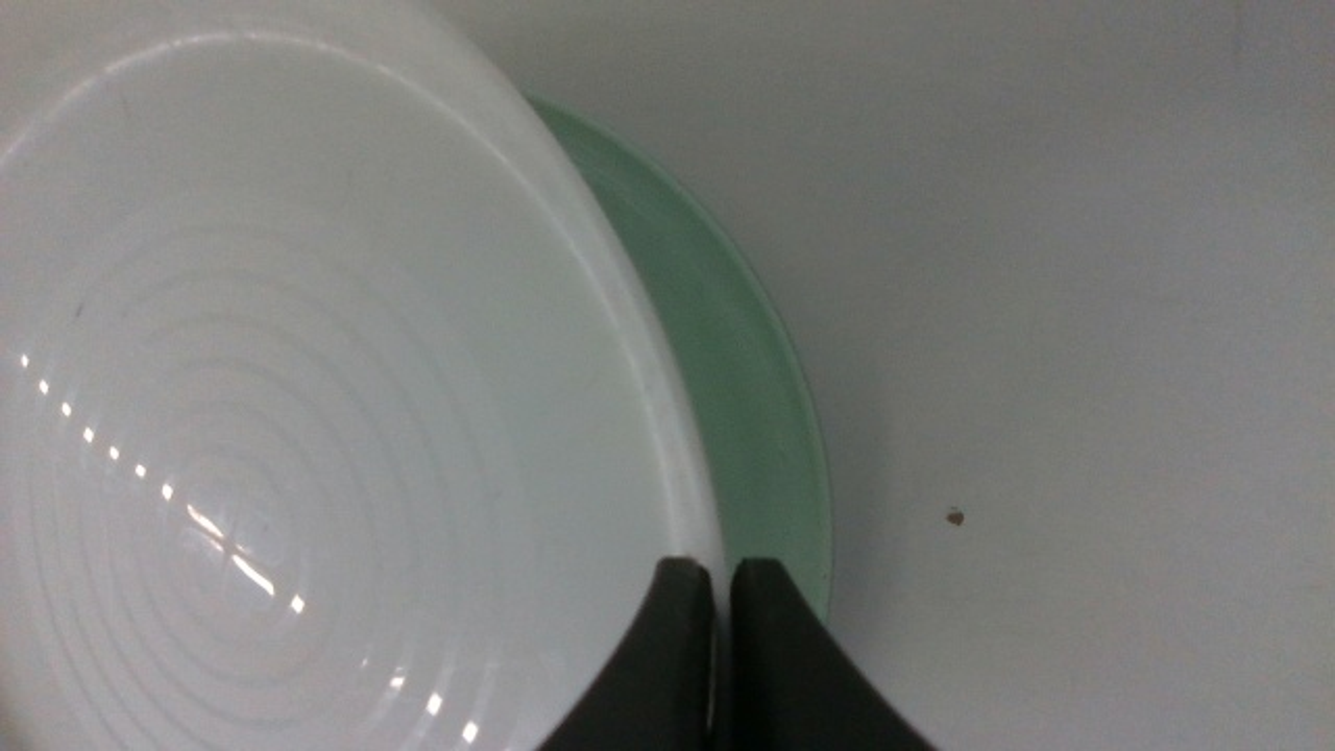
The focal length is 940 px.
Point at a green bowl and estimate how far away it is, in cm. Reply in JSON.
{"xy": [712, 303], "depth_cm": 19.2}
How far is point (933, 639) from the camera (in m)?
0.184
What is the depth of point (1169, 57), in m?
0.170
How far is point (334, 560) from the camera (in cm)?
13.2
